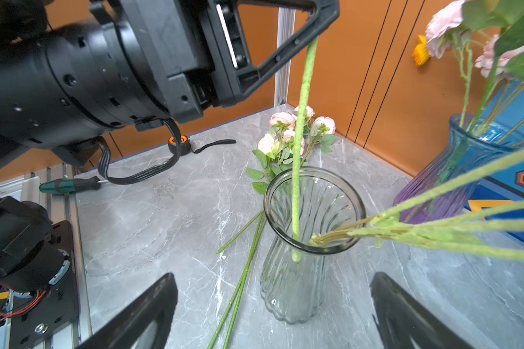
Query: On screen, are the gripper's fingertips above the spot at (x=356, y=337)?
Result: yes
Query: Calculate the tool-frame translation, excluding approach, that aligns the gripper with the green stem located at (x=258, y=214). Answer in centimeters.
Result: 3.0 cm left, 18.7 cm down
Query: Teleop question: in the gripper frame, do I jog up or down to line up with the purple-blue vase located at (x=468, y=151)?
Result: down
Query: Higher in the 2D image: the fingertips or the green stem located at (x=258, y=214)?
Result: the green stem located at (x=258, y=214)
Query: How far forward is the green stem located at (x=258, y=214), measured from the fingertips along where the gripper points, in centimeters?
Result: about 27.8 cm
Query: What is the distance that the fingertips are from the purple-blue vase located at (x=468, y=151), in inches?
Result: about 15.0 in
